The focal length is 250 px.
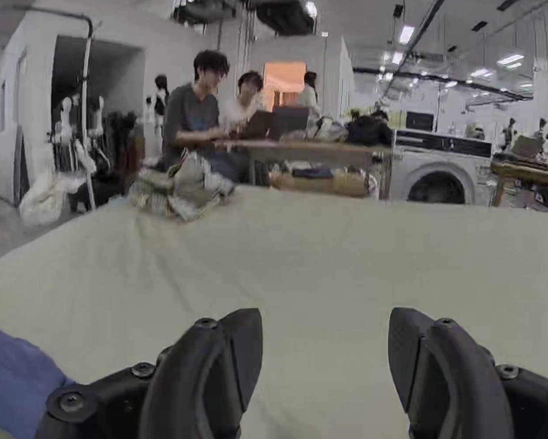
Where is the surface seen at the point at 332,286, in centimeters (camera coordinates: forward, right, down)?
(41.9, 9.8, 11.8)

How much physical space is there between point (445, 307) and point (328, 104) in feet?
19.757

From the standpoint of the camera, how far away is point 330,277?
44.3 centimetres

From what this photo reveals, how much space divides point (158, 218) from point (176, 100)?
3.625 ft

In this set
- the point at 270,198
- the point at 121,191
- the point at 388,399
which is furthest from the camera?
the point at 121,191

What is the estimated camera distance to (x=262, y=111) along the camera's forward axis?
1.289m

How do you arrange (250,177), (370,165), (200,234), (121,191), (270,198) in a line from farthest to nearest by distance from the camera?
(121,191), (250,177), (370,165), (270,198), (200,234)

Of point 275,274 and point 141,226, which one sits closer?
point 275,274

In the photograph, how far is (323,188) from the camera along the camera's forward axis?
161.5cm

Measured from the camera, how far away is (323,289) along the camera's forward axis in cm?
41.5

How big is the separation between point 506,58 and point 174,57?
871.2 centimetres

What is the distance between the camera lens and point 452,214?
0.735 meters

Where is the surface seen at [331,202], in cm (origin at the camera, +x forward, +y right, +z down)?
(87.8, 20.4, -6.0)

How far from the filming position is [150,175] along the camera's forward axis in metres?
0.803

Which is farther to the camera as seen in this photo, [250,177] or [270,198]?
[250,177]

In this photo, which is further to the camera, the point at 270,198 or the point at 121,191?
the point at 121,191

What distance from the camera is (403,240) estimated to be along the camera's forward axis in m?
0.570

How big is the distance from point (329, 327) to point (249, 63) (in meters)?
6.572

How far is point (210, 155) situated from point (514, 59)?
811.5cm

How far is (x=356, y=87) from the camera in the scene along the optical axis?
6504mm

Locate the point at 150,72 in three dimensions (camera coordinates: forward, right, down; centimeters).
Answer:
(387.6, -244.9, -263.7)

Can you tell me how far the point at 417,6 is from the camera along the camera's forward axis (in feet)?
14.614

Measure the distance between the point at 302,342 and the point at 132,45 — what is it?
16.758ft
